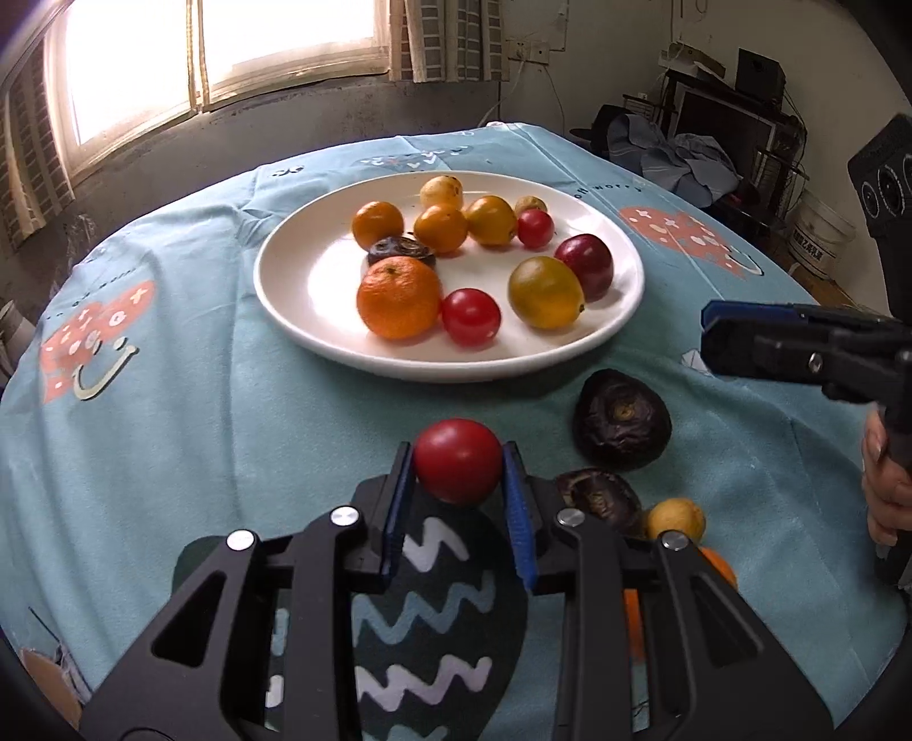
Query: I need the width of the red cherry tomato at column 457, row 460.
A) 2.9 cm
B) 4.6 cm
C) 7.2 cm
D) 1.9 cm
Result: A
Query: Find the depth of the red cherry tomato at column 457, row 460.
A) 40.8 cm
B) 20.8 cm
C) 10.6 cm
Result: C
